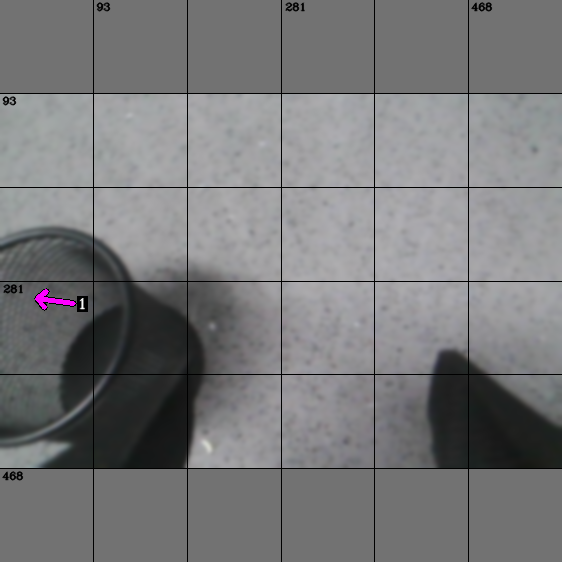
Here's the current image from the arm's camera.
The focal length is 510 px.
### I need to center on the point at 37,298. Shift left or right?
left

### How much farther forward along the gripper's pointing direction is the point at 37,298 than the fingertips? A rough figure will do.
138 millimeters

